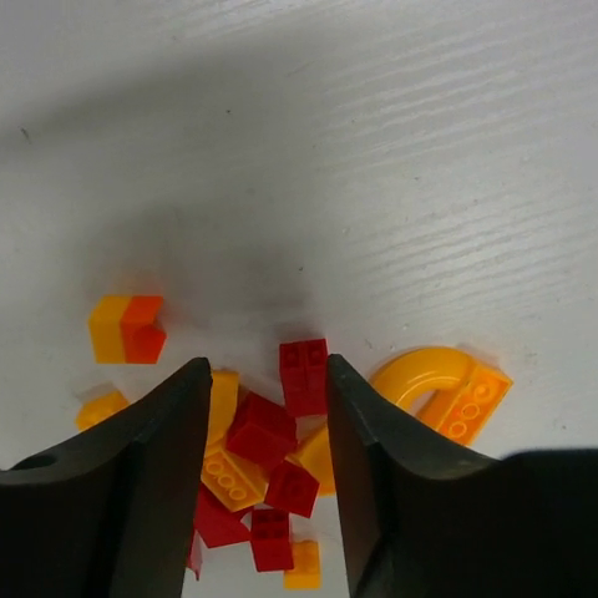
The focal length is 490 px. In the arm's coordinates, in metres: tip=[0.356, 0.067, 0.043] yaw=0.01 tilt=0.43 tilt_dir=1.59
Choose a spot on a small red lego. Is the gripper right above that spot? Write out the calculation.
Small red lego: pixel (270, 541)
Going straight down, the gripper lands at: (269, 335)
Offset right in the picture ≈ -0.001 m
Offset up in the picture ≈ -0.089 m
Picture right, in the arm's axes = (cos(yaw), sin(yaw)) = (cos(0.01), sin(0.01)) = (1.000, 0.010)
Picture up, in the arm's axes = (-sin(yaw), cos(yaw)) = (-0.010, 1.000)
Move = offset right · picture right + offset up · picture up = -0.001 · (1.000, 0.010) + (-0.089) · (-0.010, 1.000) = (0.000, -0.089) m
Target = tip + move = (0.356, 0.067) + (0.000, -0.089) = (0.356, -0.022) m
Length of the move = √(0.000² + (-0.089)²) = 0.089 m
Lined up (within 0.02 m)? 0.089 ≥ 0.02, so no
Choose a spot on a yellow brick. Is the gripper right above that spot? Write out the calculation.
Yellow brick: pixel (104, 320)
Going straight down, the gripper lands at: (269, 335)
Offset right in the picture ≈ -0.049 m
Offset up in the picture ≈ 0.014 m
Picture right, in the arm's axes = (cos(yaw), sin(yaw)) = (cos(0.01), sin(0.01)) = (1.000, 0.010)
Picture up, in the arm's axes = (-sin(yaw), cos(yaw)) = (-0.010, 1.000)
Move = offset right · picture right + offset up · picture up = -0.049 · (1.000, 0.010) + 0.014 · (-0.010, 1.000) = (-0.049, 0.014) m
Target = tip + move = (0.356, 0.067) + (-0.049, 0.014) = (0.307, 0.081) m
Length of the move = √((-0.049)² + 0.014²) = 0.051 m
Lined up (within 0.02 m)? 0.051 ≥ 0.02, so no
